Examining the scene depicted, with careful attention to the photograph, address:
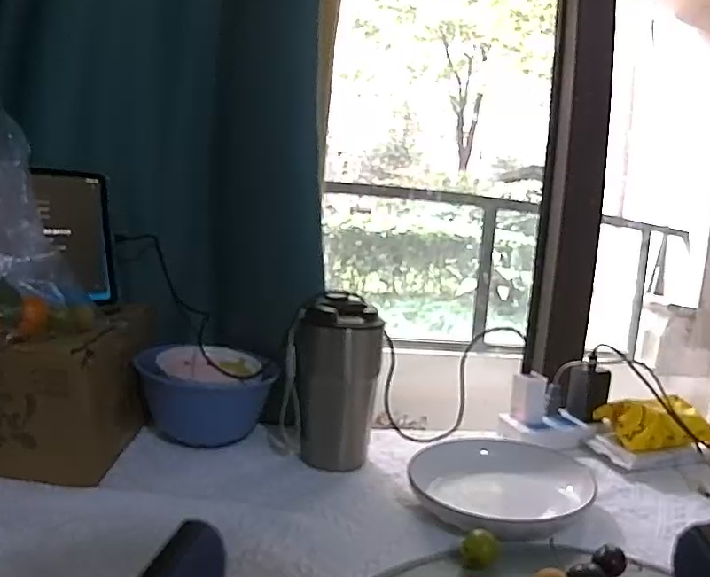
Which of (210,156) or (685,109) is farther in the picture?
(685,109)

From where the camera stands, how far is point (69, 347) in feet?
1.355

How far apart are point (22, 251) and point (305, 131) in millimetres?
302

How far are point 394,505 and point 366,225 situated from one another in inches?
65.12

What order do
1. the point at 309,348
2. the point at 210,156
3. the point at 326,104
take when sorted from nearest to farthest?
the point at 309,348 < the point at 326,104 < the point at 210,156

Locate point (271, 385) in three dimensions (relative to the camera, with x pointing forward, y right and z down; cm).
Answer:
(60.4, -9.6, 10.7)

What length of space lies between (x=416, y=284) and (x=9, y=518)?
188.0 cm

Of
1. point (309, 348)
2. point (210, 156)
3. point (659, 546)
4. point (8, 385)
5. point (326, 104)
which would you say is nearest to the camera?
point (659, 546)

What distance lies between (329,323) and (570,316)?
0.395 metres

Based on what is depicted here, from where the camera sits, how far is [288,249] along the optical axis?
0.587m

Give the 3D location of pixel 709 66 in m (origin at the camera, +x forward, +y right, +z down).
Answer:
(1.664, 1.314, -0.941)

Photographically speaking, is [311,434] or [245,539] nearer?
[245,539]

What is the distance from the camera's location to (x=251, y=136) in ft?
1.872

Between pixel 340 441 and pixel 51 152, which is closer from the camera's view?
pixel 340 441

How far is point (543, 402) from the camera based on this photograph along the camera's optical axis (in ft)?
2.035

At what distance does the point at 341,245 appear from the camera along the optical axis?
6.854 ft

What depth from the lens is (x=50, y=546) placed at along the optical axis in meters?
0.334

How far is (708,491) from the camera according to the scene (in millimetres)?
459

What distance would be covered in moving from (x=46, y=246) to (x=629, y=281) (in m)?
2.272

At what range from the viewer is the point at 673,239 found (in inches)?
80.58

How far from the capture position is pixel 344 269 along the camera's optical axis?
2106 millimetres

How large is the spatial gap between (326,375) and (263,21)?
379 mm

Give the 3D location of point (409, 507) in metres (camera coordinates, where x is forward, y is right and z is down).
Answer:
(0.457, 0.046, 0.196)
